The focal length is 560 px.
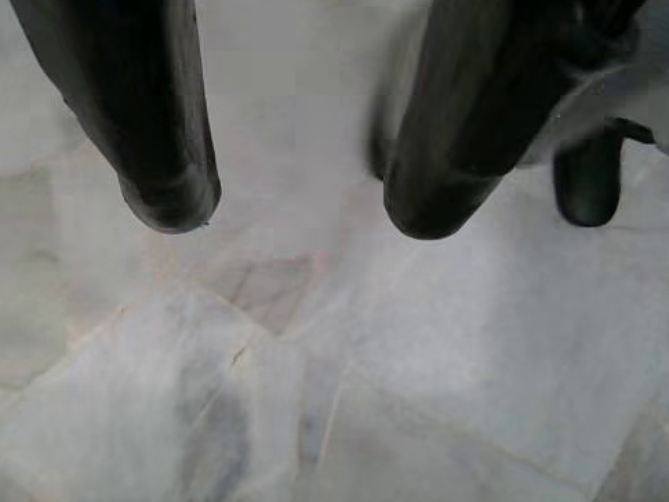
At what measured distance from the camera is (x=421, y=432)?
68.6 centimetres

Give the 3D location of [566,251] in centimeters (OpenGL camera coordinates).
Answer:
(27.4, -0.1, -68.4)

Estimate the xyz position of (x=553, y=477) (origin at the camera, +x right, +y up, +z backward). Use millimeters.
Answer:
(264, -274, -697)

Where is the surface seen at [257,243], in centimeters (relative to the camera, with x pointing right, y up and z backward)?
(-9.3, 0.9, -66.6)

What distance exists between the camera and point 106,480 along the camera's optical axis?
66.7 centimetres

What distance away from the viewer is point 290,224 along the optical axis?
66.6cm

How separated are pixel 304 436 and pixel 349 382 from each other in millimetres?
86

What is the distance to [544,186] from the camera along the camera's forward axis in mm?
678

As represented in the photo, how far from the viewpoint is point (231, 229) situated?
2.177 ft

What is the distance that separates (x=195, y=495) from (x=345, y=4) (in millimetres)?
609

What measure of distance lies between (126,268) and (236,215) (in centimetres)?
14.9

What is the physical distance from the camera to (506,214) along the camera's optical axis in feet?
2.22

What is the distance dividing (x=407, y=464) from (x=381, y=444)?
0.129 feet

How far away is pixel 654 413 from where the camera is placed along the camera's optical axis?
2.308 ft

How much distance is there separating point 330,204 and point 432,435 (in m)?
0.30

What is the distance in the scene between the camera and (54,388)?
66.1cm

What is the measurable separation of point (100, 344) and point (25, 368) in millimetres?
100

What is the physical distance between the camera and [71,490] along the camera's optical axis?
0.67 metres
